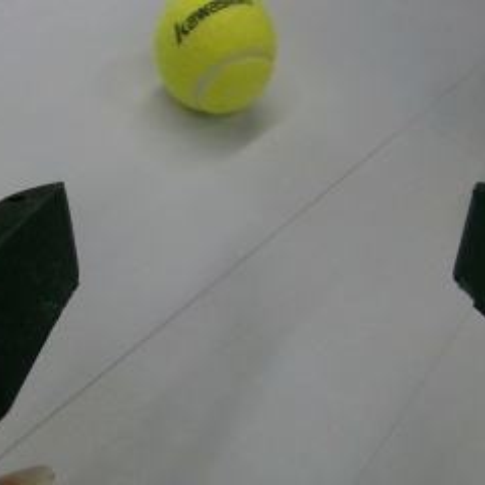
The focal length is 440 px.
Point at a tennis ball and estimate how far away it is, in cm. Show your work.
Position in the image: (215, 45)
Edges: (156, 57), (273, 57)
Size in pixels = 273 - 156 = 117 px
Actual size ≈ 6.0 cm
Distance from the camera = focal length * actual size / size in pixels = 440 * 6.0 / 117 = 22.6 cm
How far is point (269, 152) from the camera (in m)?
0.247
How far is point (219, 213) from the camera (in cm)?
21.6
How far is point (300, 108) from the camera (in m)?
0.274
